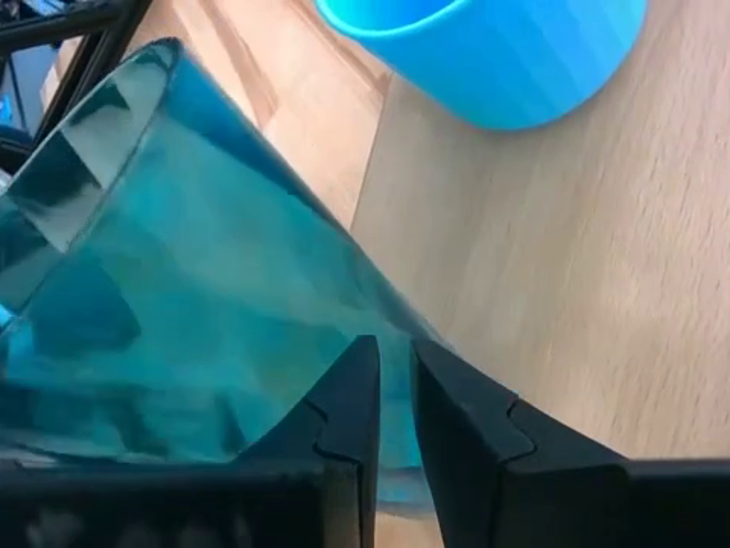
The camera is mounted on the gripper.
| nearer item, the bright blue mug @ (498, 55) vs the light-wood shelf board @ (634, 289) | bright blue mug |
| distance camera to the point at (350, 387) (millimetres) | 79 |
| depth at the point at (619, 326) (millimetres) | 167 |
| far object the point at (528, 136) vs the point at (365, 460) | point at (528, 136) |
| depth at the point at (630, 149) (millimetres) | 174 |
